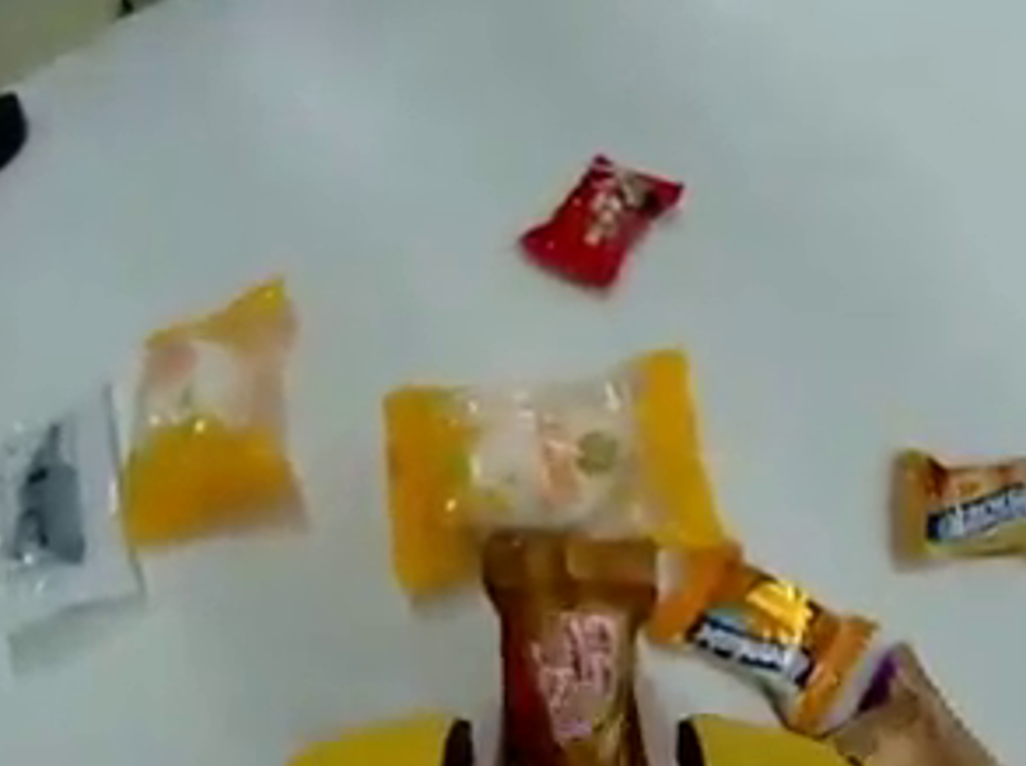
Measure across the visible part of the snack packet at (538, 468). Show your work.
Actual span ≈ 7.0 cm
Endpoints: (389, 495), (699, 441)
Span in the image = √((699 − 389)² + (495 − 441)²) = 315 px
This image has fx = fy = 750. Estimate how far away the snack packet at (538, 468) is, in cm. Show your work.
Depth = focal length × actual span / span in the image = 750 × 7.0 / 315 = 16.7 cm
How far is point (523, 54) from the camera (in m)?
0.268
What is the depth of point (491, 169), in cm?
23.2
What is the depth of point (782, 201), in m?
0.216
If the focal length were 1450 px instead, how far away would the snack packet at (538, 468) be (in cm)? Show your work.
Depth = focal length × actual span / span in the image = 1450 × 7.0 / 315 = 32.2 cm
